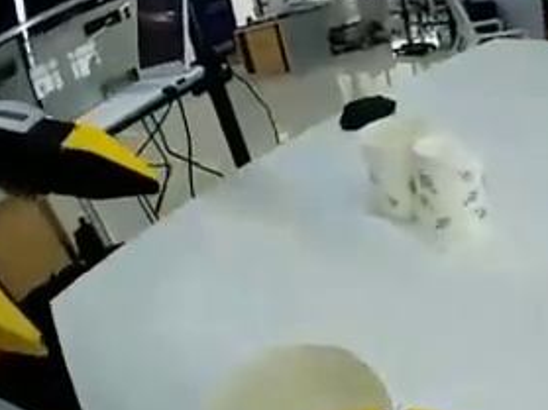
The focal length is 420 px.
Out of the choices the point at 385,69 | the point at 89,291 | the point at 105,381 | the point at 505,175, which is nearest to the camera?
the point at 105,381

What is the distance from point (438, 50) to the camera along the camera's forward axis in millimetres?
4063

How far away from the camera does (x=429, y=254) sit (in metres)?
0.33

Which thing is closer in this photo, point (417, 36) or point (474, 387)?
point (474, 387)

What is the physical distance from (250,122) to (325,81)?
1.02 meters

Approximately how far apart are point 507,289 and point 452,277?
4.5cm

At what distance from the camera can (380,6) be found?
4.64 m

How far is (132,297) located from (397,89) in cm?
61.2

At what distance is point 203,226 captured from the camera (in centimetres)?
51.1

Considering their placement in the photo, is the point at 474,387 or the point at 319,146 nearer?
the point at 474,387

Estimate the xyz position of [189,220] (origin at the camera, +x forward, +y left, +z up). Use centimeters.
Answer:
(54.2, 11.3, -2.0)

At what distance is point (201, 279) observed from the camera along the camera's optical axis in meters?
0.41

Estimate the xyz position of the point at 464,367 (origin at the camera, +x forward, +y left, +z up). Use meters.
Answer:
(0.224, -0.114, -0.104)

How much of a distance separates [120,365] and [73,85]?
5790 mm

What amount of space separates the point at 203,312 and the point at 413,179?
22.2 cm

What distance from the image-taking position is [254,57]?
5015 millimetres

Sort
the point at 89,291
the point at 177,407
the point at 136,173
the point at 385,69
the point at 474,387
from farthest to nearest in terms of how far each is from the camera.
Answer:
1. the point at 385,69
2. the point at 89,291
3. the point at 177,407
4. the point at 474,387
5. the point at 136,173

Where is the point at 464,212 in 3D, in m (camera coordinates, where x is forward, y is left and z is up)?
(0.304, -0.151, -0.006)

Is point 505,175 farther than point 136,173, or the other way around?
point 505,175

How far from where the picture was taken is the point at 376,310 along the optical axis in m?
0.29

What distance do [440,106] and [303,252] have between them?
38.9 centimetres

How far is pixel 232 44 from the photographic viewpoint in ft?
17.72

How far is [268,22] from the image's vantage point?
15.008 feet
